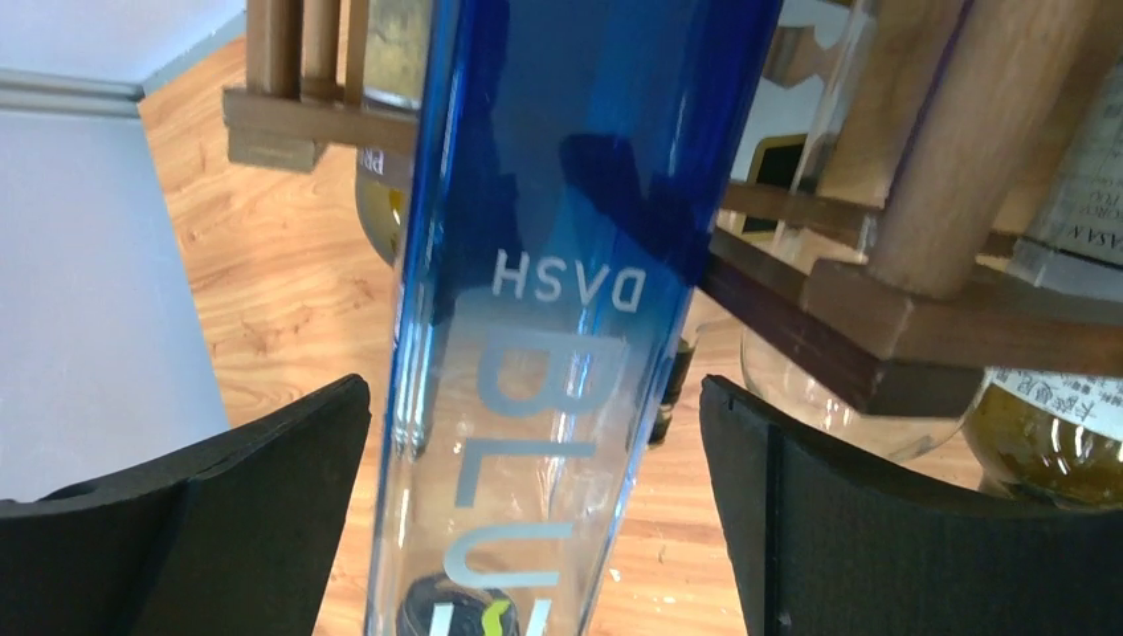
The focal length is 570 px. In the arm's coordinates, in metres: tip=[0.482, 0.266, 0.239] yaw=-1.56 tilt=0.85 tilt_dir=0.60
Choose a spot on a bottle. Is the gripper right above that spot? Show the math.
Bottle: at (587, 100)
Spot straight below the gripper: (533, 389)
Offset right in the picture ≈ 0.032 m
Offset up in the picture ≈ 0.065 m
Picture right, in the arm's axes = (cos(yaw), sin(yaw)) = (cos(-1.56), sin(-1.56)) = (0.011, -1.000)
Picture up, in the arm's axes = (-sin(yaw), cos(yaw)) = (1.000, 0.011)
Move = offset right × picture right + offset up × picture up = 0.032 × (0.011, -1.000) + 0.065 × (1.000, 0.011) = (0.065, -0.031) m
New position = tip + move = (0.482, 0.266) + (0.065, -0.031) = (0.547, 0.235) m
Distance to move = √(0.065² + (-0.031)²) = 0.072 m
Lined up (within 0.02 m)? 0.072 ≥ 0.02, so no
